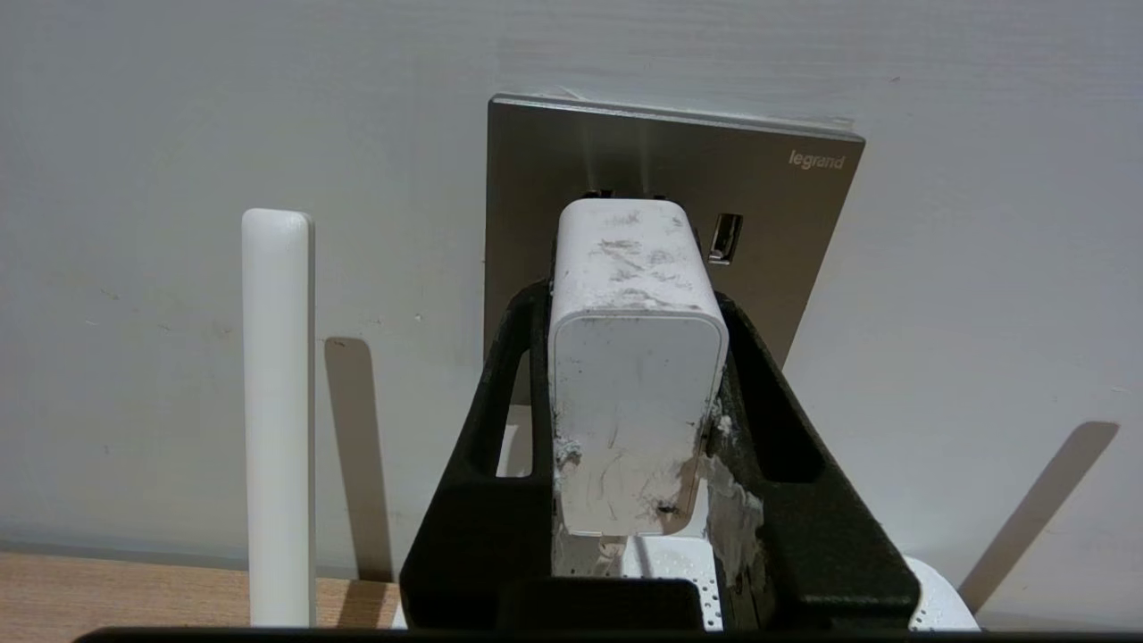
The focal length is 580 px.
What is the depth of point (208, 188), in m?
0.15
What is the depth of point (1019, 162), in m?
0.14
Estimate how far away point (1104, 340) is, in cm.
17.0
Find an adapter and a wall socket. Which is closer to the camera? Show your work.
Adapter: pixel (636, 375), depth ~ 10.1 cm
Wall socket: pixel (785, 232), depth ~ 14.7 cm
Compare the depths: 10.1 < 14.7
Answer: adapter
